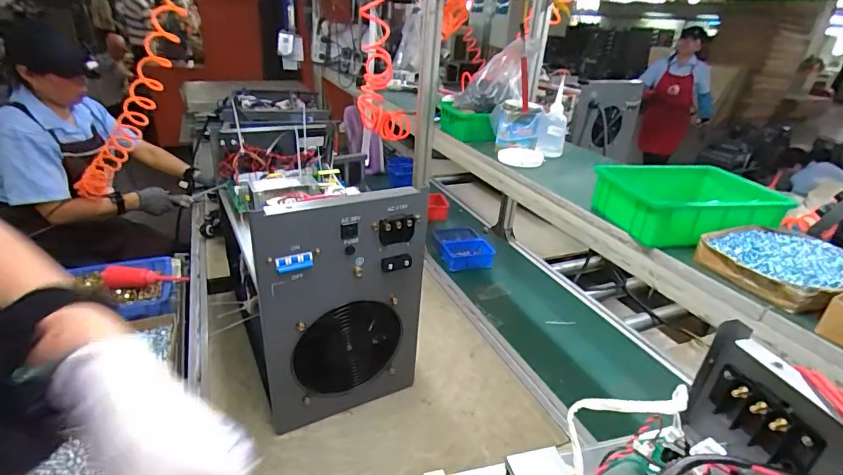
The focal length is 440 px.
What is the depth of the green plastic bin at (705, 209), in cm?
71.0
